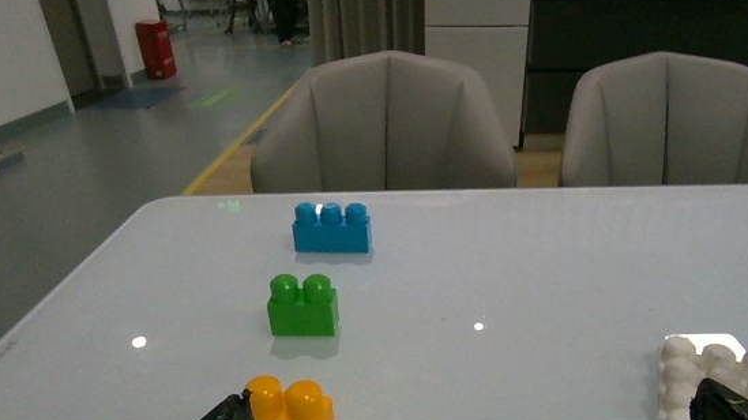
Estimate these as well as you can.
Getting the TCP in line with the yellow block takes 9 centimetres to the left and 22 centimetres down.
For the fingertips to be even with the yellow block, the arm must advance 21 centimetres.
